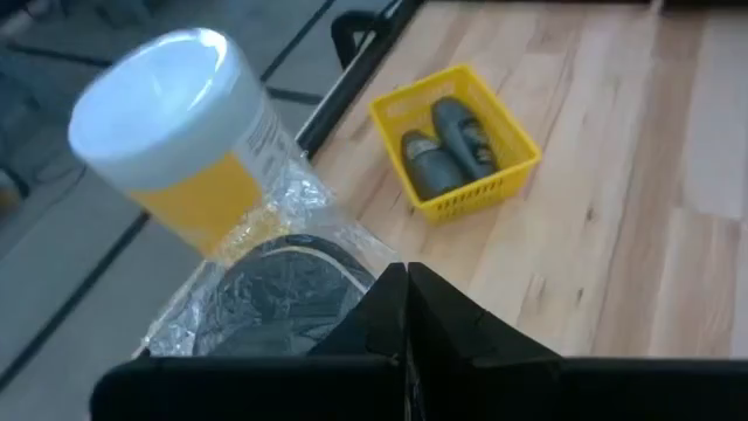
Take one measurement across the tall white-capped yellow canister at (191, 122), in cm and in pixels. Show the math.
Real size ≈ 10.0 cm
Endpoints: (129, 194), (246, 61)
Size in pixels = √((246 - 129)² + (194 - 61)²) = 177 px
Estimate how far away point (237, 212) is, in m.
0.238
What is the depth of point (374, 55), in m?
0.510
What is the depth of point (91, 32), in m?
2.971
